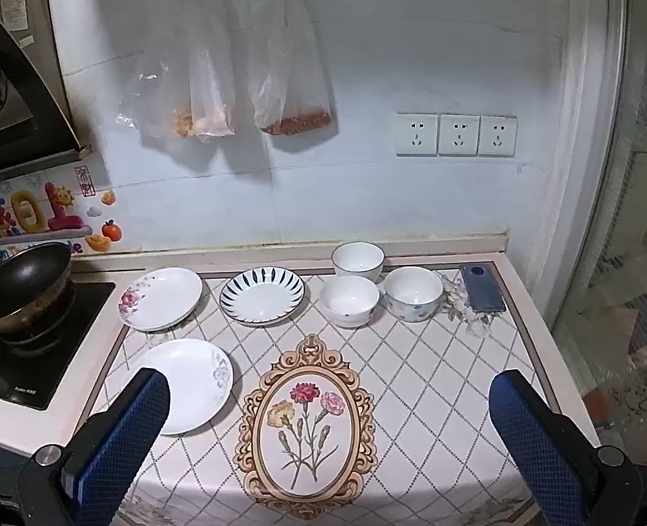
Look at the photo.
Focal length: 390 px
Tell me the distance from the viewpoint to point (291, 267).
The photo places point (291, 267) at a depth of 90.1 cm.

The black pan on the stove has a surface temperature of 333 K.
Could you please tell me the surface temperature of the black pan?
333 K

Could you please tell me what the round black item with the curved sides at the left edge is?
A frying pan or wok

How far apart are the patterned cloth at (432, 400) and the triple socket at (457, 136) in real space, point to point?
The distance of the patterned cloth at (432, 400) from the triple socket at (457, 136) is about 52.0 cm.

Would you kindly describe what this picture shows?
Two dark gripper fingers reach over a kitchen counter with a diamond-and-flower patterned surface holding plates and bowls, with a stove on the left and plastic bags hanging on the wall.

How big is the depth gap between point (396, 319) and the patterned cloth at (432, 400)?
The distance from the camera to point (396, 319) exceeds that to the patterned cloth at (432, 400) by 15.6 cm.

I need to know: is point (300, 270) nearer the camera than the triple socket at (457, 136) is? True or false?
false

